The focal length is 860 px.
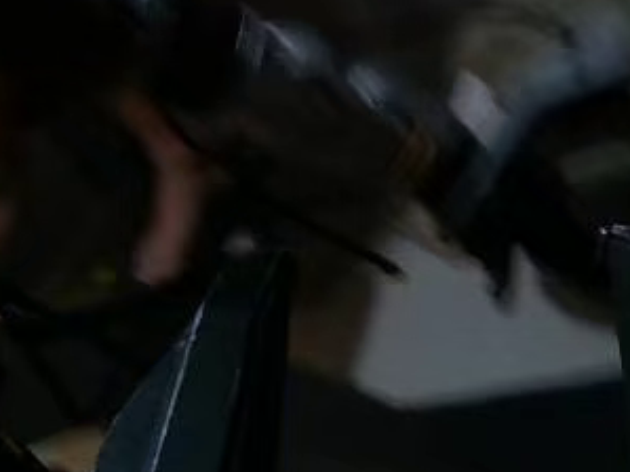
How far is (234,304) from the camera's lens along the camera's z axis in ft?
0.308

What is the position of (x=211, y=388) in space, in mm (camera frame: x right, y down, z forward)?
(-9, 14, 82)

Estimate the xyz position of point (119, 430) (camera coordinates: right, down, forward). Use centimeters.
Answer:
(-1.7, 1.7, 8.1)

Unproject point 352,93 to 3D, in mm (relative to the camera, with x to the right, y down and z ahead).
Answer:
(19, -69, 410)

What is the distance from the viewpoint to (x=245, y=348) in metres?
0.087

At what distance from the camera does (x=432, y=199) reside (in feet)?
1.423

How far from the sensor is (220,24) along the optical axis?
369 mm

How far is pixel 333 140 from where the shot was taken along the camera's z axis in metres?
0.413

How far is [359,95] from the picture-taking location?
0.412 metres

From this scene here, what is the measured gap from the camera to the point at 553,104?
42.5 cm

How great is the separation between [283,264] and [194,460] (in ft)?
0.114

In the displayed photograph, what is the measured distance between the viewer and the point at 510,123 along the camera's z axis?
0.419 meters

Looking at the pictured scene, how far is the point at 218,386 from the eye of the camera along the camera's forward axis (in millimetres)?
82
